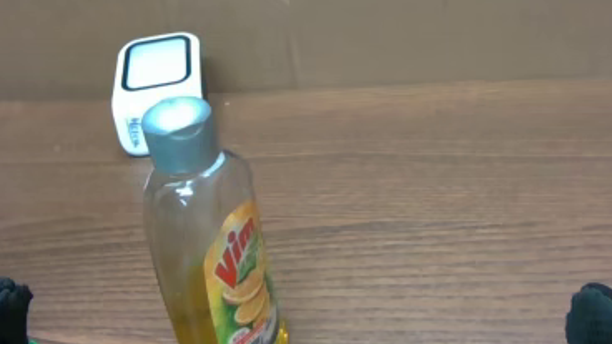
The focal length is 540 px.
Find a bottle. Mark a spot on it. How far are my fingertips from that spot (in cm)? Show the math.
Where the fingertips would meet: pixel (310, 308), depth ≈ 9.5 cm
Bottle: pixel (200, 215), depth ≈ 24.0 cm
Ahead = object depth − fingertip depth = 24.0 − 9.5 = 14.5 cm
Right of the fingertips ≈ -4.9 cm
Down from the fingertips ≈ 1.2 cm
Total distance = √(ahead² + right² + down²) = √(14.5² + (-4.9)² + 1.2²) = 15.4 cm
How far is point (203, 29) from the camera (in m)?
0.65
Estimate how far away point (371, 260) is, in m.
0.37
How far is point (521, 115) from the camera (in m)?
0.53
